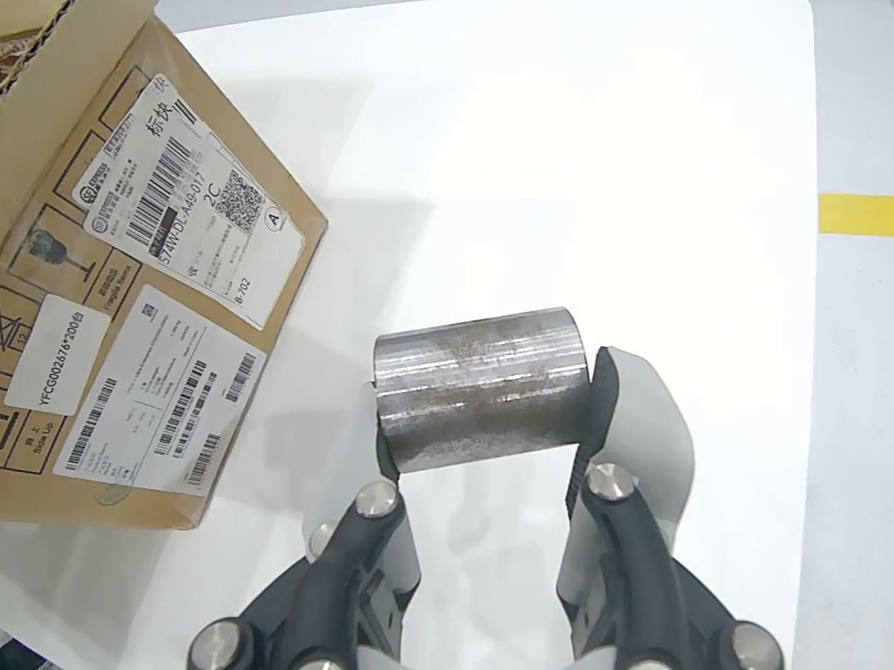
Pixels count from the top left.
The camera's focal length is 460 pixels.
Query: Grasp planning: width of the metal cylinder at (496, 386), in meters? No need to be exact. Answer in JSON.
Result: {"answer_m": 0.03}
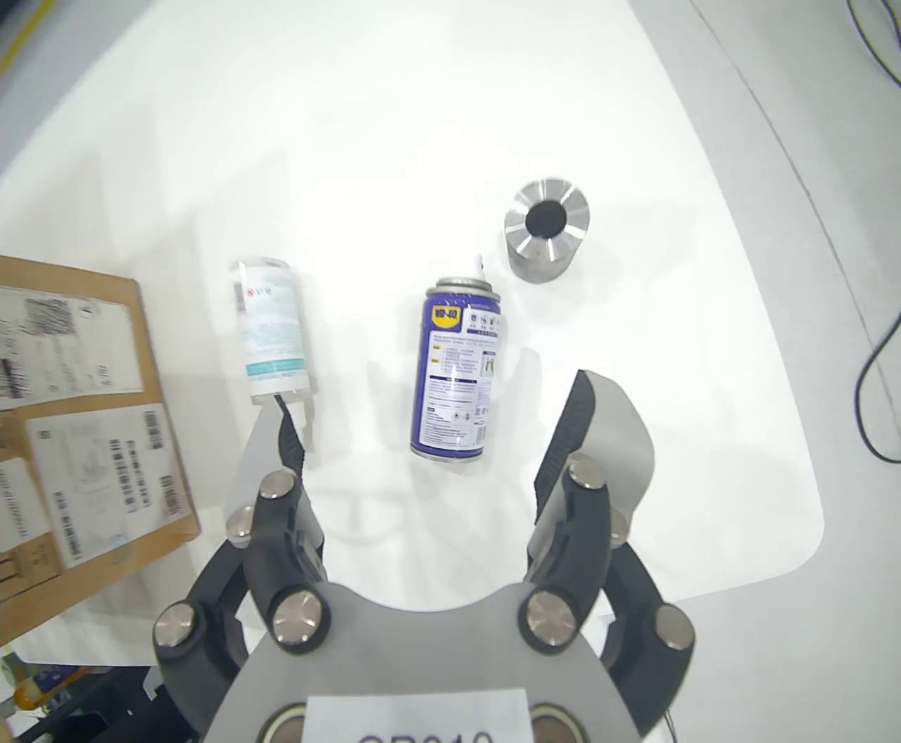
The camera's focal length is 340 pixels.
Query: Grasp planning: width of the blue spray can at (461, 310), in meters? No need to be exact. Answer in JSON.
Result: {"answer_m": 0.04}
